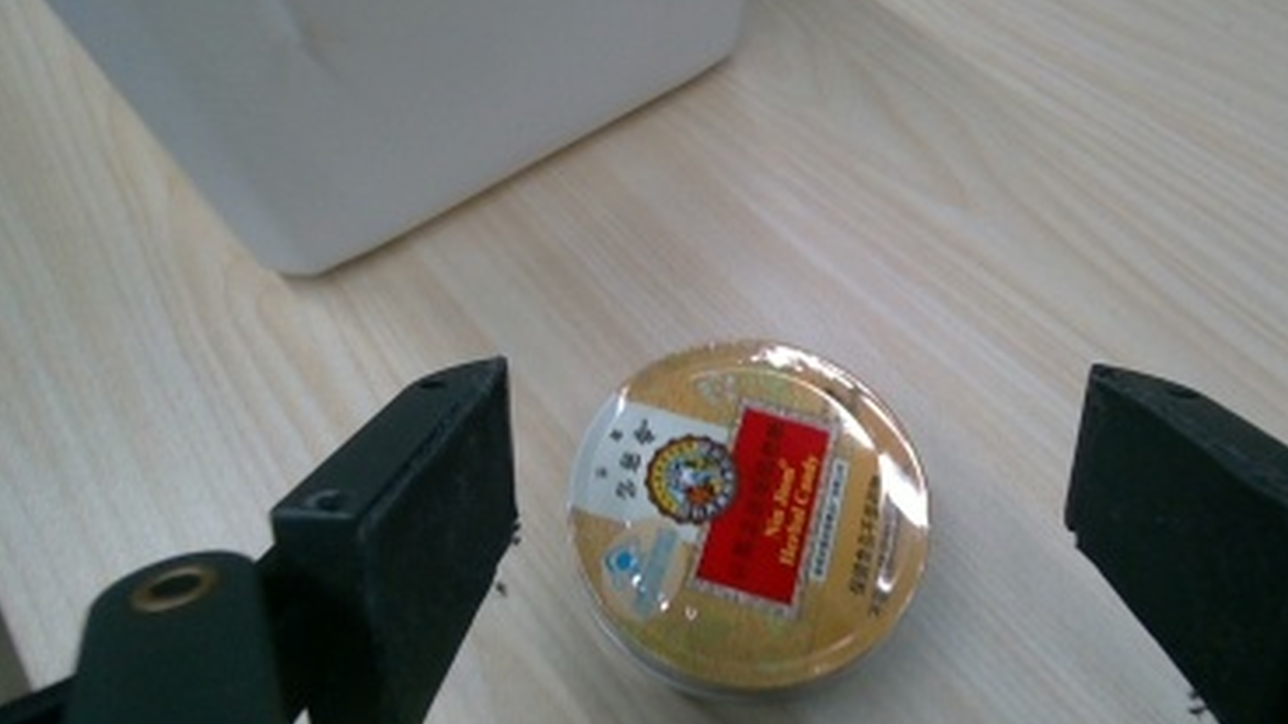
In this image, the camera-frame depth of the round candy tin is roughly 145 millimetres.
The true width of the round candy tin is 67 millimetres.
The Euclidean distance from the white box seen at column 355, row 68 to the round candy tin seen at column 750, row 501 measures 117 millimetres.
